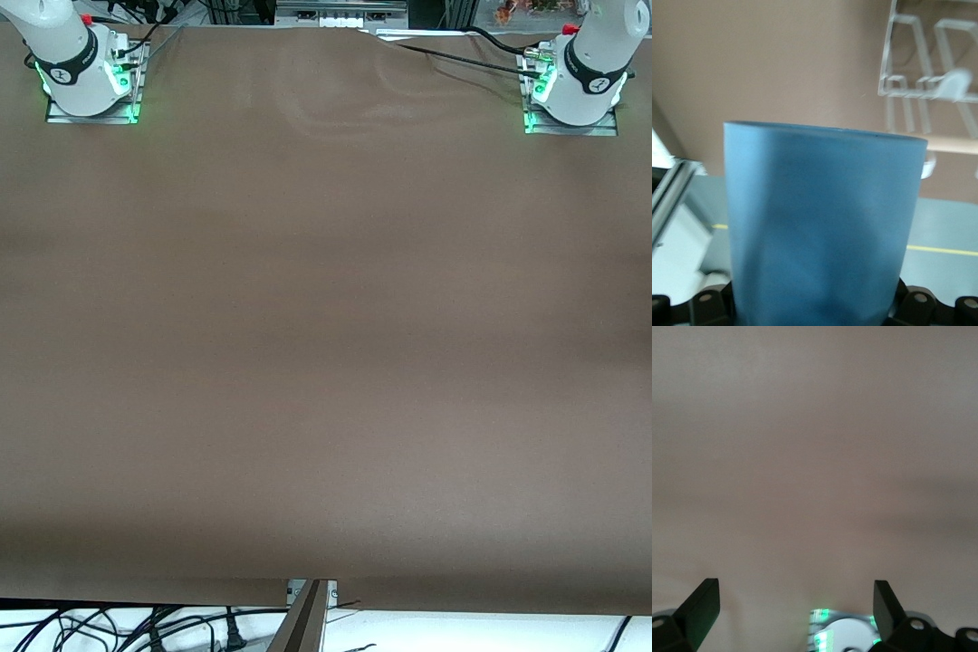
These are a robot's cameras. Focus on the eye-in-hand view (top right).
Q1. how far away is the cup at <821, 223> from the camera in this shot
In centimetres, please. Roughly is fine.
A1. 9 centimetres

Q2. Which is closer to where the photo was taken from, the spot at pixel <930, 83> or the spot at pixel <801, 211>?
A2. the spot at pixel <801, 211>

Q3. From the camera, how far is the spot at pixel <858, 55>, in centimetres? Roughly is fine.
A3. 35 centimetres

